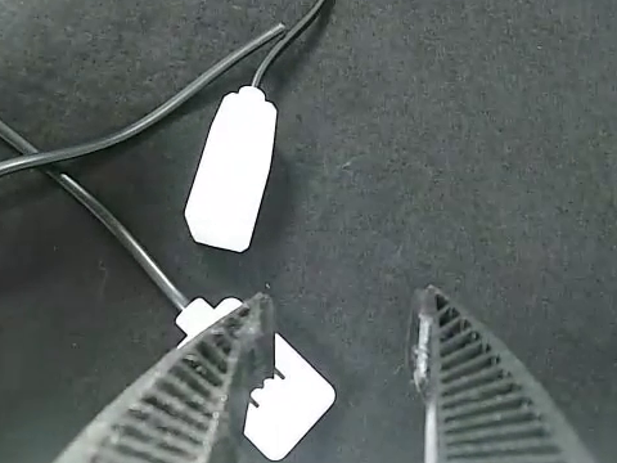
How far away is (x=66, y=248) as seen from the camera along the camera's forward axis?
0.209 meters

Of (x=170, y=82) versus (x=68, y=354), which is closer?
(x=68, y=354)

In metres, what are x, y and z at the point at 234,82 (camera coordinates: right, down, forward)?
(-0.028, -0.057, 0.227)

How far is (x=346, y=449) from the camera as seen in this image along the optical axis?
0.200 m

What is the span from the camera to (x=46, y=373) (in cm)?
19.9

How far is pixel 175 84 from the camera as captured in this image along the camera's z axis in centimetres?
22.5

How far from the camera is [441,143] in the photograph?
22.7cm

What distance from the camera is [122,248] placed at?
0.210 metres

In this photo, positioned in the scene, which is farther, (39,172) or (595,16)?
(595,16)

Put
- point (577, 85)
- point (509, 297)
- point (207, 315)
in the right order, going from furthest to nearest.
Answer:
point (577, 85), point (509, 297), point (207, 315)

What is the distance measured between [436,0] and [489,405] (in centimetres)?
19.2

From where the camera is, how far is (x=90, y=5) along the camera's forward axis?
230mm

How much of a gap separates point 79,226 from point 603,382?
7.77 inches

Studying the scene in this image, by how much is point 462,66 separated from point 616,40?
0.069 meters

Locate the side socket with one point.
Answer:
[288,410]

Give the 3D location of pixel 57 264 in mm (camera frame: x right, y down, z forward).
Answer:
(-88, 11, 207)

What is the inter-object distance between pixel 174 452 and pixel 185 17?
18.6cm

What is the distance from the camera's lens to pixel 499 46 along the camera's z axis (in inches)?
9.38
